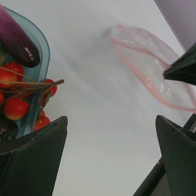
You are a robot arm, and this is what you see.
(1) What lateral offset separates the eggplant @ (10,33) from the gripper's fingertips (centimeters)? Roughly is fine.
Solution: left by 17
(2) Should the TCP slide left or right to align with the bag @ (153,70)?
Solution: right
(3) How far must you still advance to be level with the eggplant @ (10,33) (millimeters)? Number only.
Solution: 170
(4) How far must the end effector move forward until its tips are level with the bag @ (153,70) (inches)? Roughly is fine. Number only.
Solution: 12
